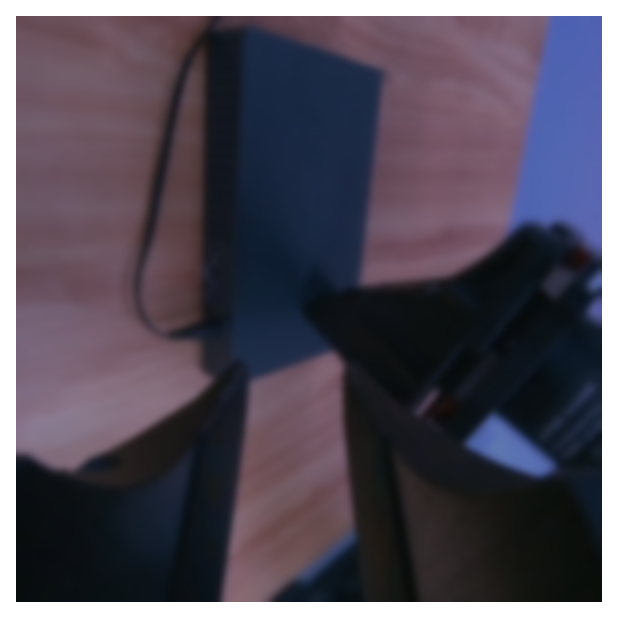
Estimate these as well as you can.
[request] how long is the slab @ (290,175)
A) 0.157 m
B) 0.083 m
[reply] A) 0.157 m
